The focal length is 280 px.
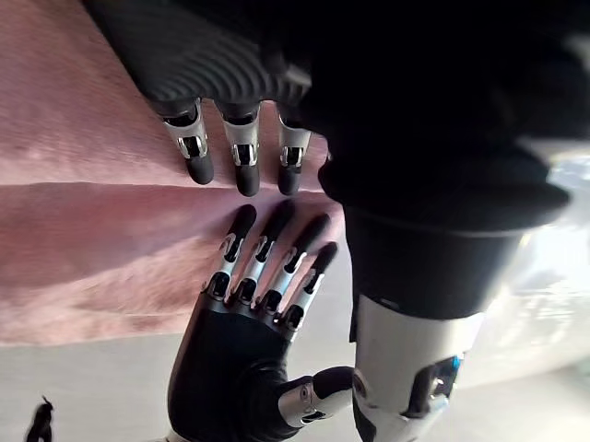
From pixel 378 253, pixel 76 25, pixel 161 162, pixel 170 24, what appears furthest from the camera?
pixel 161 162

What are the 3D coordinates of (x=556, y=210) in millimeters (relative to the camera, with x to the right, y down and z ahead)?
(52, -4, 56)

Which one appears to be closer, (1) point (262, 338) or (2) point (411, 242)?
(2) point (411, 242)

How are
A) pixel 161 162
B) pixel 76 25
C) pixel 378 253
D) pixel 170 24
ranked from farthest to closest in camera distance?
pixel 161 162 → pixel 76 25 → pixel 378 253 → pixel 170 24

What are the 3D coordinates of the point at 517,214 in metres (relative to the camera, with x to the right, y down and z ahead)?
(0.042, -0.003, 0.054)

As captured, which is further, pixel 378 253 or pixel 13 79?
pixel 13 79

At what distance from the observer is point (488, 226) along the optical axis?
6.1cm

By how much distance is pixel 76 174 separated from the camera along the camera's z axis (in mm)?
160

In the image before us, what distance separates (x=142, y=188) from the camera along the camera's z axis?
7.18 inches

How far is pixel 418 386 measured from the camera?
13.9 cm

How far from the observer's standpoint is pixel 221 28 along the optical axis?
6.3 cm

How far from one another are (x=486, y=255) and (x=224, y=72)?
0.09 meters

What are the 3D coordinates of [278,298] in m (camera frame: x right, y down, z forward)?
(-0.018, 0.053, 0.217)

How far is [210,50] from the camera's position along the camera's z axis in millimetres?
68

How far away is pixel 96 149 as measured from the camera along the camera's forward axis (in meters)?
0.15

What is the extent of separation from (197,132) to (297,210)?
98 mm

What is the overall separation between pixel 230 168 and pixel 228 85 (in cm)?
11.8

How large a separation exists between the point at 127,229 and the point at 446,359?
0.20 metres

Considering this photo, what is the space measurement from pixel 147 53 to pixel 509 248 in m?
0.10

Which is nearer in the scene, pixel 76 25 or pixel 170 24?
pixel 170 24

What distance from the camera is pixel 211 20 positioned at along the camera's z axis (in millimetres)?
62

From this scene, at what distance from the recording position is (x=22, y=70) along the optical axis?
0.13m
